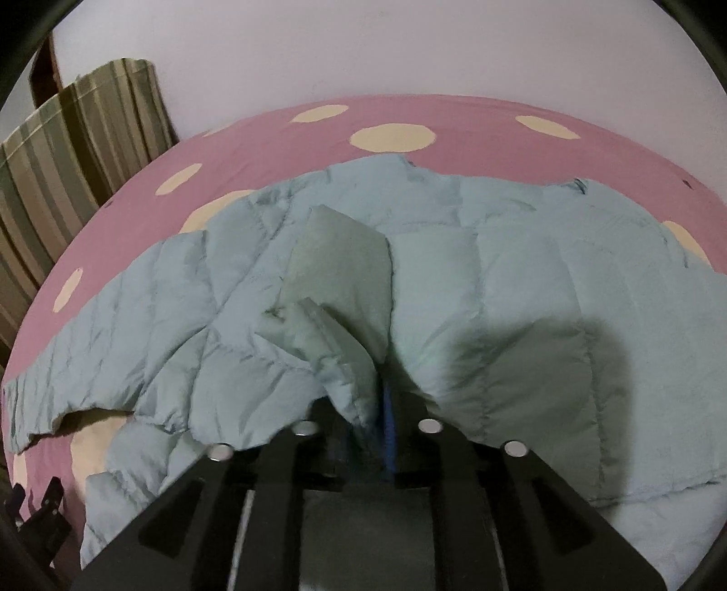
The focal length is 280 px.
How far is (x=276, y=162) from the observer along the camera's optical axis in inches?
12.27

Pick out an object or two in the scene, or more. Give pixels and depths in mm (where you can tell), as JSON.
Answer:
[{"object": "pale-blue puffer jacket", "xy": [454, 281]}, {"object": "pink spotted bed cover", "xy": [281, 136], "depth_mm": 383}]

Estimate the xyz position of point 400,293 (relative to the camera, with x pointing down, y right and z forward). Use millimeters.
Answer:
(-5, 17, 139)

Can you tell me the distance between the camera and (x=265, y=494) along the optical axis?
0.157 ft

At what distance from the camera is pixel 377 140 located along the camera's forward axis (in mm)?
303

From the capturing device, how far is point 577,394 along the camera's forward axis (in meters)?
0.09

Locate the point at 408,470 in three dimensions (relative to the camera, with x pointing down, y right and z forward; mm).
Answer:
(42, 11, 61)

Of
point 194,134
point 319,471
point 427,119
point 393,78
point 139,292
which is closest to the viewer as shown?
point 319,471

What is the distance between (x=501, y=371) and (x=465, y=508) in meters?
0.07

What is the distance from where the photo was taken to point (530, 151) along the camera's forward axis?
255 millimetres

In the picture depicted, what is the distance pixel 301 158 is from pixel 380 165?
14.7cm

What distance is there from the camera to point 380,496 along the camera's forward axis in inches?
3.30

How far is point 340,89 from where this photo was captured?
1.674 feet

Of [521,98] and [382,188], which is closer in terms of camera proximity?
[382,188]

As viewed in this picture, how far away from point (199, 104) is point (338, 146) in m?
0.71

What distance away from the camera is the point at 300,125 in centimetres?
40.2

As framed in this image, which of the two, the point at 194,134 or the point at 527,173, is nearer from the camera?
the point at 527,173

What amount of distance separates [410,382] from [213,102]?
0.93m
